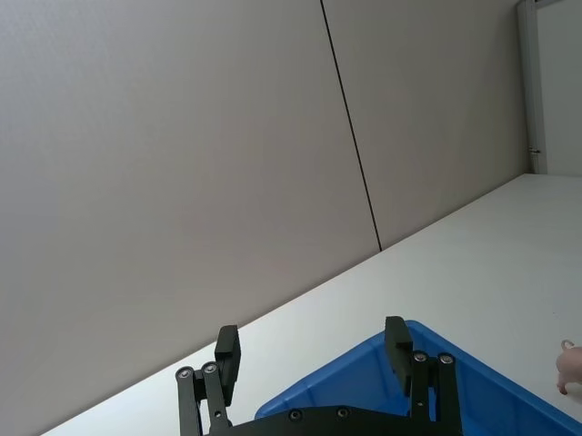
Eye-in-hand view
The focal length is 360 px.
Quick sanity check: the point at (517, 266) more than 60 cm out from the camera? no
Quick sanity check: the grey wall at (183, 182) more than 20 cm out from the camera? yes
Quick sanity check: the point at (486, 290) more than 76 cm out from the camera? no
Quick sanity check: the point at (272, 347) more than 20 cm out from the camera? yes
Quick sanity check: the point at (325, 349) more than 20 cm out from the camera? yes
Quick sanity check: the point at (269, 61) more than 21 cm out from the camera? yes
